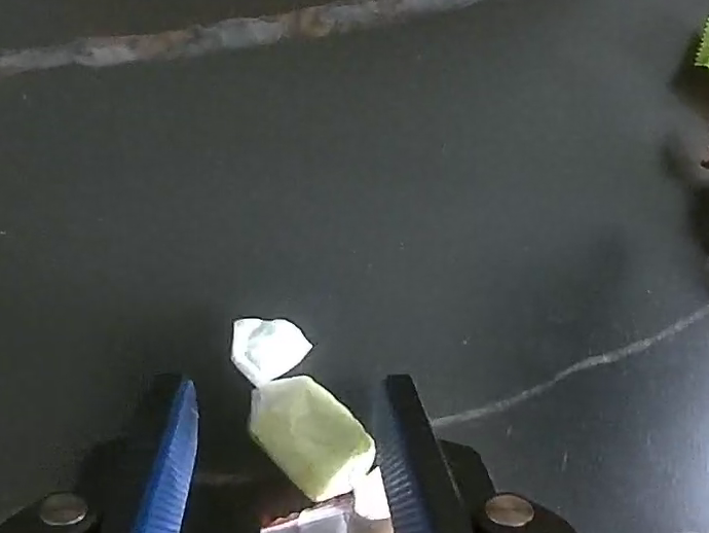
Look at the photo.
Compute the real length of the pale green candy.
28 mm
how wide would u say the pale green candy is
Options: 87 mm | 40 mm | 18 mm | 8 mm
18 mm
